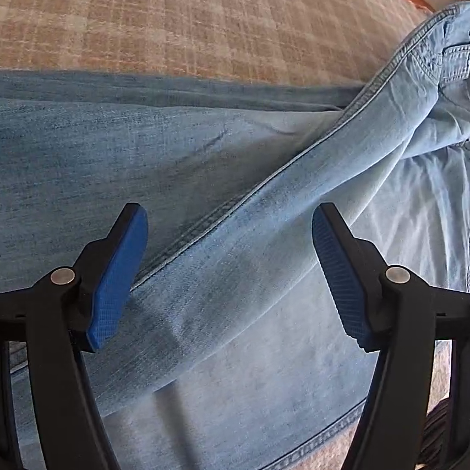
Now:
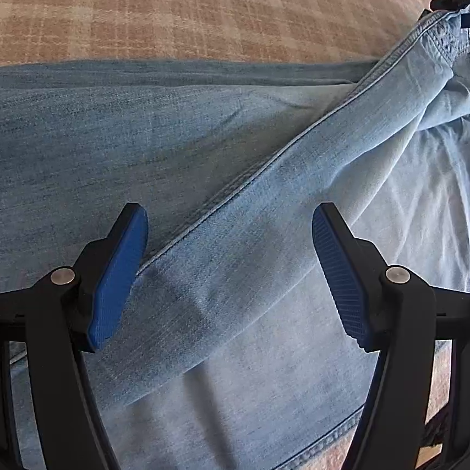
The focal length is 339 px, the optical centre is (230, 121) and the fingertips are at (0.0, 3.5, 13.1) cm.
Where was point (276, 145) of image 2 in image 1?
[258, 172]
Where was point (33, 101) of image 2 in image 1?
[21, 112]
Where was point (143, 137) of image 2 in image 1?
[126, 154]
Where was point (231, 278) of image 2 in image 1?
[206, 308]
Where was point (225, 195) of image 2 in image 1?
[204, 226]
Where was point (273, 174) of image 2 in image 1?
[253, 207]
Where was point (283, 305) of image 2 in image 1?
[256, 327]
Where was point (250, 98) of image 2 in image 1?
[235, 122]
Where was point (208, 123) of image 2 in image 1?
[191, 144]
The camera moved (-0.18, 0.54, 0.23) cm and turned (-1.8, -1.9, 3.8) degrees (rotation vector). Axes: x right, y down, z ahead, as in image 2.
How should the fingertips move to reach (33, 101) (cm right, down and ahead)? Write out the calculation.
Same point in image 1: (21, 112)
Lens distortion: too large to triangulate
Estimated depth ≈ 12.7 cm
Right of the camera ≈ -8.4 cm
Down from the camera ≈ -0.8 cm
From the fingertips = (right, down, depth) − fingertips = (-8.4, -0.8, 12.7) − (0.0, 3.5, 13.1) = (-8.4, -4.3, -0.4) cm
Between the fingers? no
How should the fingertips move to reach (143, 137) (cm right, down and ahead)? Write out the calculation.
Same point in image 1: (126, 154)
Lens distortion: too large to triangulate
Estimated depth ≈ 14.7 cm
Right of the camera = (x − centre x) × depth ÷ focal length = (143 − 230) × 14.7 ÷ 339 = -3.8 cm
Down from the camera = (y − centre y) × depth ÷ focal length = (137 − 121) × 14.7 ÷ 339 = 0.7 cm
From the fingertips = (right, down, depth) − fingertips = (-3.8, 0.7, 14.7) − (0.0, 3.5, 13.1) = (-3.8, -2.8, 1.6) cm
Between the fingers? no
